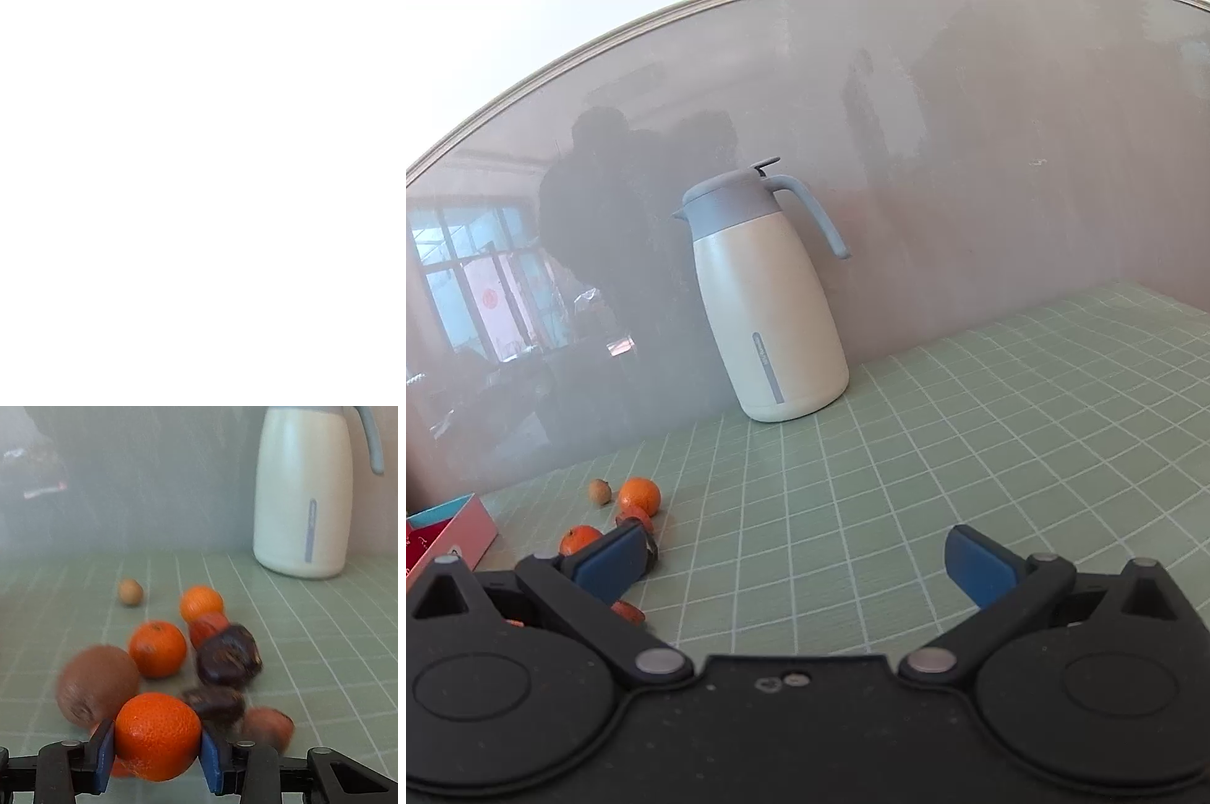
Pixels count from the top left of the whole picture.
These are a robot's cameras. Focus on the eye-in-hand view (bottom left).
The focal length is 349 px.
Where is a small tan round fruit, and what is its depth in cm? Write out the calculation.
Position in the image: (130, 592)
Edge pixels: (131, 578), (131, 607)
Apparent size = 607 - 578 = 29 px
Real size ≈ 2.9 cm
Distance from the camera = focal length · real size / apparent size = 349 · 2.9 / 29 = 34.9 cm
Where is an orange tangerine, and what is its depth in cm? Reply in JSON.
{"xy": [158, 735], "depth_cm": 11.8}
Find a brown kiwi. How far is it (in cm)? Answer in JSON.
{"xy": [96, 685], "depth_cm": 19.5}
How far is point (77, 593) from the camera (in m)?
0.39
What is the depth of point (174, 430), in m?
0.42
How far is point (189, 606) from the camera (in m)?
0.30
